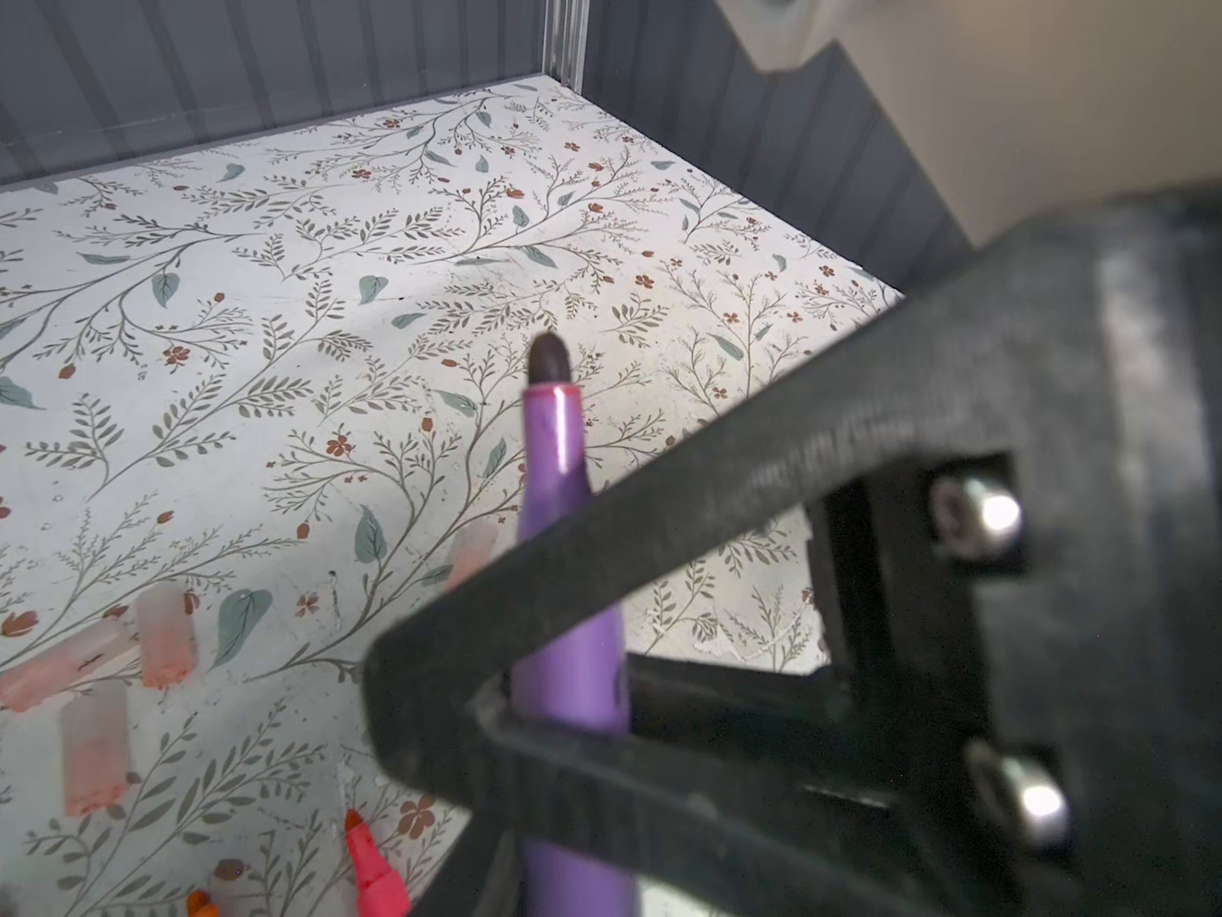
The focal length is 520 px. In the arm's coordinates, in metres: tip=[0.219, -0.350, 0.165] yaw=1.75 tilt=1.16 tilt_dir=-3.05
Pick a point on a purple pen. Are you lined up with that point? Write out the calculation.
Purple pen: at (553, 461)
Where the gripper would land if it went straight down: (564, 844)
Offset right in the picture: about -0.021 m
Offset up in the picture: about 0.031 m
Picture right, in the arm's axes = (cos(yaw), sin(yaw)) = (cos(1.75), sin(1.75)) = (-0.178, 0.984)
Picture up, in the arm's axes = (-sin(yaw), cos(yaw)) = (-0.984, -0.178)
Move = offset right * picture right + offset up * picture up = -0.021 * (-0.178, 0.984) + 0.031 * (-0.984, -0.178) = (-0.027, -0.026) m
Goal = tip + move = (0.219, -0.350) + (-0.027, -0.026) = (0.192, -0.376) m
Length of the move = sqrt((-0.027)^2 + (-0.026)^2) = 0.037 m
Lined up (within 0.02 m)? 0.037 >= 0.02, so no
